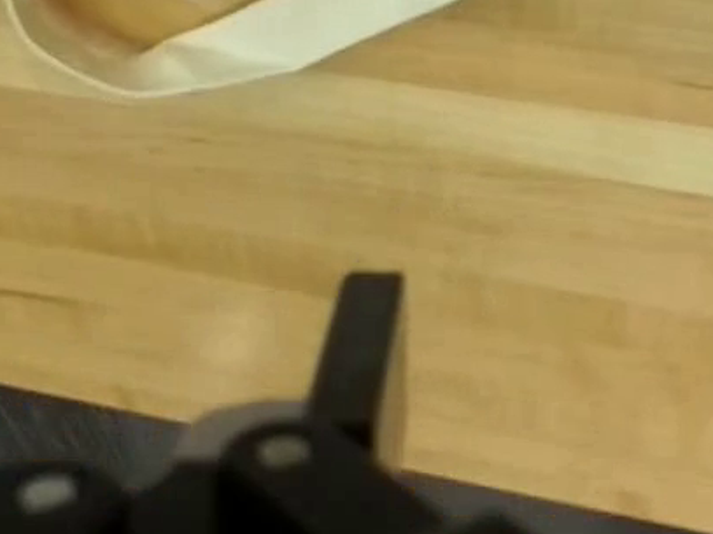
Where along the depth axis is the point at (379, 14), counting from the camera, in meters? 0.373 m
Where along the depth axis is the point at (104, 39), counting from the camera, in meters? 0.434 m
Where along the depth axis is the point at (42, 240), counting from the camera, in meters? 0.521 m
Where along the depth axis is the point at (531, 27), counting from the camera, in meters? 0.372 m
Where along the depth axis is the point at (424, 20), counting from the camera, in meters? 0.384 m
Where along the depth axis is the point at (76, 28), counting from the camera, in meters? 0.435 m
